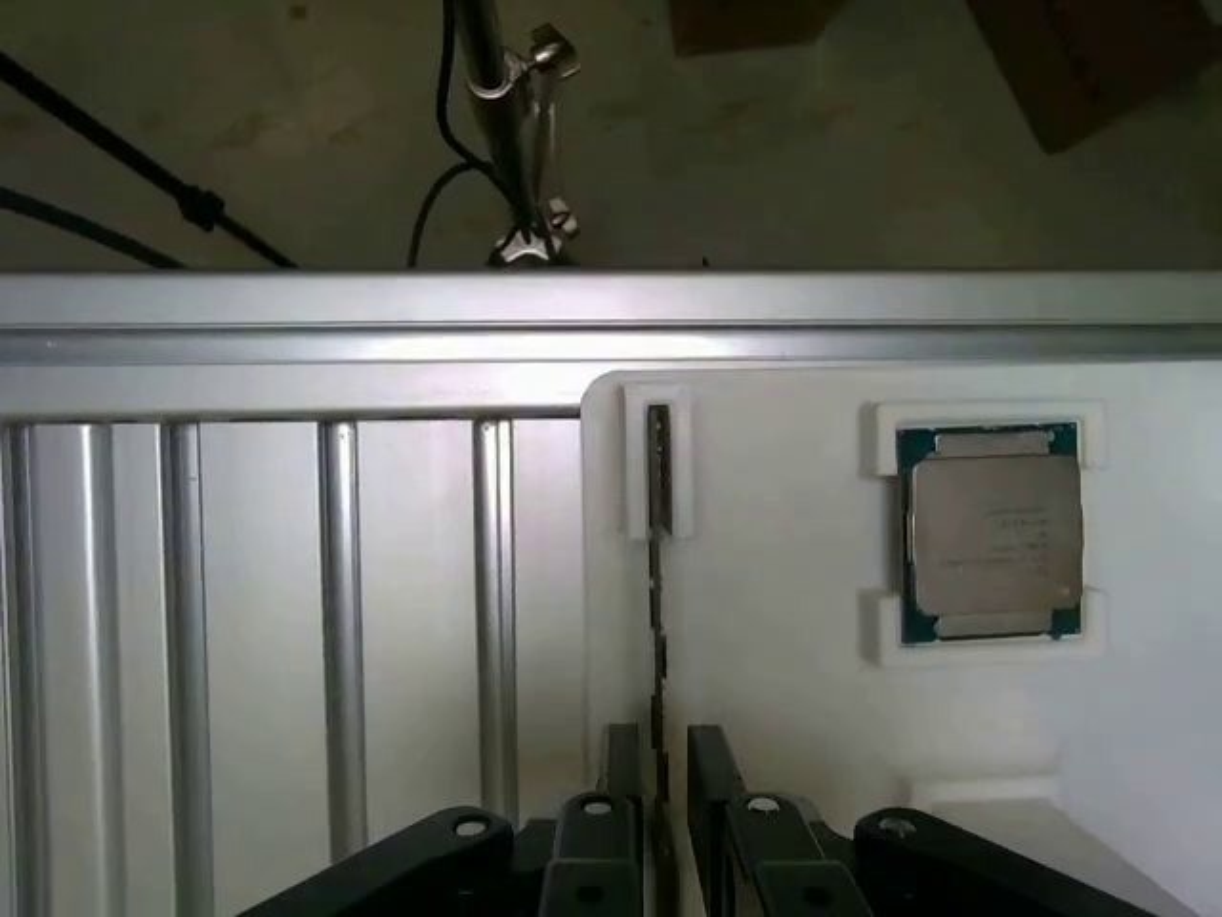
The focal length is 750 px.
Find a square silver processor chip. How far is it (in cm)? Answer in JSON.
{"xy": [995, 535], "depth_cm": 17.9}
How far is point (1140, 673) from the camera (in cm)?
19.5
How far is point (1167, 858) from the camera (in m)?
0.20
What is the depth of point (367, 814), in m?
0.19
